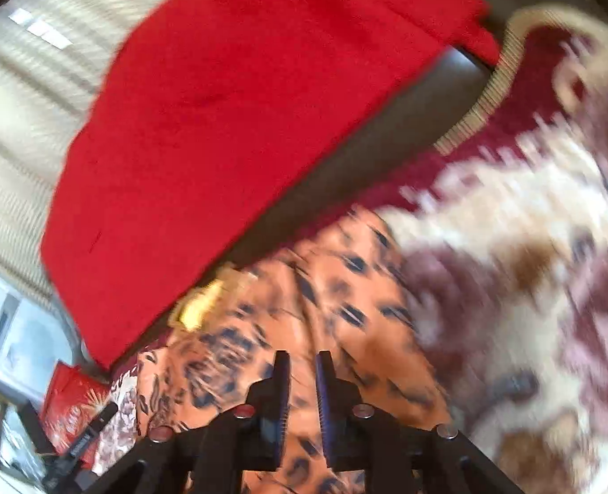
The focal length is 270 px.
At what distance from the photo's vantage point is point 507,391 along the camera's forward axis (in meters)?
0.090

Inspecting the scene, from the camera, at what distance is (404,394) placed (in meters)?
0.116

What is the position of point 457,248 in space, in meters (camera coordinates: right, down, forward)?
(0.102, -0.001, 0.165)

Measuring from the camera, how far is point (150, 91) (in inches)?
14.50

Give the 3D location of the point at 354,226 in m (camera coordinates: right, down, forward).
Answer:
(0.040, -0.017, 0.220)

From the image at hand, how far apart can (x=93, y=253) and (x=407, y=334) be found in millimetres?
655

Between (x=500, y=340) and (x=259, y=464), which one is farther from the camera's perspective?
(x=500, y=340)

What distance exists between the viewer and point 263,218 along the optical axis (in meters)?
0.359

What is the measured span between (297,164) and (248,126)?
0.086m

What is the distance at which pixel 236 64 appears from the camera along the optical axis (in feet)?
1.049

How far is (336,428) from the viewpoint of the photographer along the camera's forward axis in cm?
6.8

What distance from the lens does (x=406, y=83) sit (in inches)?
10.98

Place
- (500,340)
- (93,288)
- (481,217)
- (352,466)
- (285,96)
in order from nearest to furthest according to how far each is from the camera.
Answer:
(352,466), (500,340), (481,217), (285,96), (93,288)

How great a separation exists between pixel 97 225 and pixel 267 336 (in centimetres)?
52.6

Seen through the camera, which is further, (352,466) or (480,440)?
(480,440)

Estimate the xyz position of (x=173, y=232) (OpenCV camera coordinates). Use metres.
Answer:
(-0.208, -0.029, 0.411)

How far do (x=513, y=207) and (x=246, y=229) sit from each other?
31.2cm

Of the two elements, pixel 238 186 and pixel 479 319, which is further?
pixel 238 186

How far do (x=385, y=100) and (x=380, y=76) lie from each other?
0.032m

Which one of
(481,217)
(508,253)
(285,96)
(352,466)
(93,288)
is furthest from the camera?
(93,288)

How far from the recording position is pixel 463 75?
0.253 m

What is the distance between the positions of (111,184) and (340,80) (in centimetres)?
45.7

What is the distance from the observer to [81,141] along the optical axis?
1.519 feet
